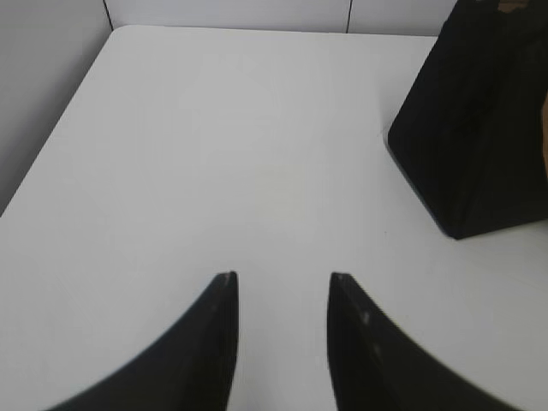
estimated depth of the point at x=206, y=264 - 39.9 cm
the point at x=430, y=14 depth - 60.7 cm
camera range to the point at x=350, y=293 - 10.3 cm
